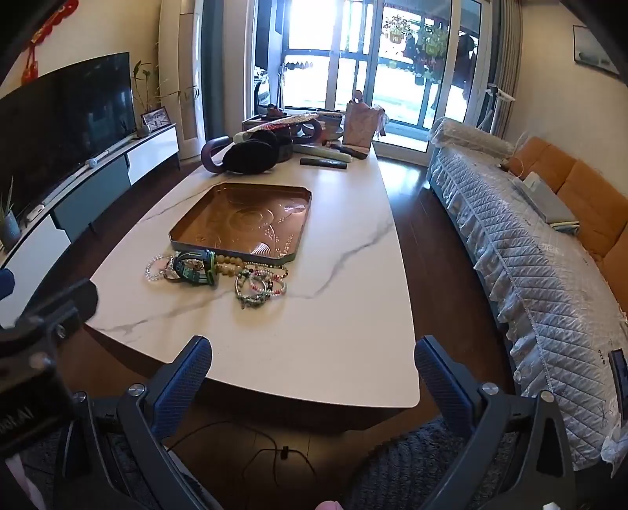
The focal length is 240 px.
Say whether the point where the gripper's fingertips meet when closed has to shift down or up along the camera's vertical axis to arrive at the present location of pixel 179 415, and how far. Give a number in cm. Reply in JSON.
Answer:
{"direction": "down", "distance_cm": 2.0}

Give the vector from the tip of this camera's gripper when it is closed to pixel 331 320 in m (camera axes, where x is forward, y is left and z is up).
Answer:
(0.197, -0.025, -0.037)

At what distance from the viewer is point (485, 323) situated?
79.4 cm

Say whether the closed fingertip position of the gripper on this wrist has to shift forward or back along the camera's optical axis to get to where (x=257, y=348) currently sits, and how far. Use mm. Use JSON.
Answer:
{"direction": "forward", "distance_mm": 158}

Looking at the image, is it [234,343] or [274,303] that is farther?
[274,303]

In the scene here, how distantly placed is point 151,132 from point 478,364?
2.22 meters

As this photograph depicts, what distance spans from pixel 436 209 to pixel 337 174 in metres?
1.08

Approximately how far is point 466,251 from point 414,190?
2.211 ft

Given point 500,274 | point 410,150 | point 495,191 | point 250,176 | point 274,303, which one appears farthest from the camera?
point 410,150

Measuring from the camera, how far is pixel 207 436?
49.1cm

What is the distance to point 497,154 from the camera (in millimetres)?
1277

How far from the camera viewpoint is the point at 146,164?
122.6cm

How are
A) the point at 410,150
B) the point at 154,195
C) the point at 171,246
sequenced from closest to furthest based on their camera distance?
the point at 171,246 < the point at 154,195 < the point at 410,150

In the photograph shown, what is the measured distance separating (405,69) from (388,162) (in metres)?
1.02

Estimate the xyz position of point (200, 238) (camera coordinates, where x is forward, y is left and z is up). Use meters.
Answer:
(0.427, 0.216, 0.054)

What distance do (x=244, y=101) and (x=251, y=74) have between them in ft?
0.97

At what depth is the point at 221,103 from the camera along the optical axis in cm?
179.6

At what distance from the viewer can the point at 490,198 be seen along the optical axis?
82.6 cm

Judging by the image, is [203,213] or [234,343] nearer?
[234,343]

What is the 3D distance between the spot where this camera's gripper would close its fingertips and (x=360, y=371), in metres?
0.18

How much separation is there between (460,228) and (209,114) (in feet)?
7.26

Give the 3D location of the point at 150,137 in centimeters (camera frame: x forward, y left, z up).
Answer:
(117.1, 108.5, 86.9)

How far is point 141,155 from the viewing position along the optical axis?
3.778 ft

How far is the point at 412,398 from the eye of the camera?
0.25m

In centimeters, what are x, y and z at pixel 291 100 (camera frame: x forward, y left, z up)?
(303.7, 33.0, 254.1)

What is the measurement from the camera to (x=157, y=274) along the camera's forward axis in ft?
1.17

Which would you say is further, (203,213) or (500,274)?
(500,274)
